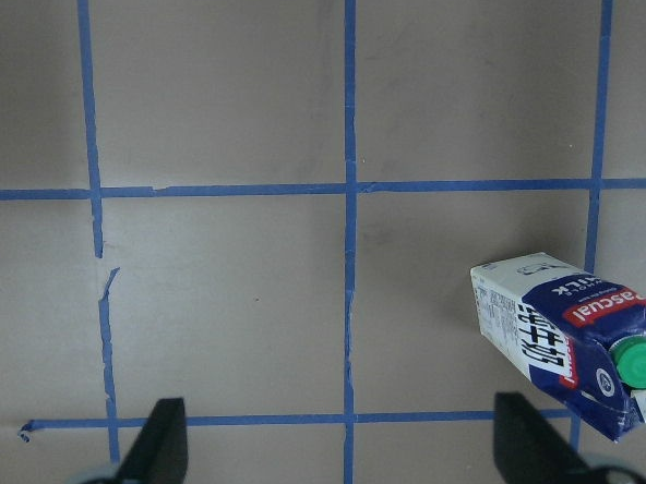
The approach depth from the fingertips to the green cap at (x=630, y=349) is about 155 mm.
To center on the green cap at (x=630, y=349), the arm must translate right.
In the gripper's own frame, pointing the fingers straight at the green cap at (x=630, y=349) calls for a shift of 194 mm to the right and 36 mm down.
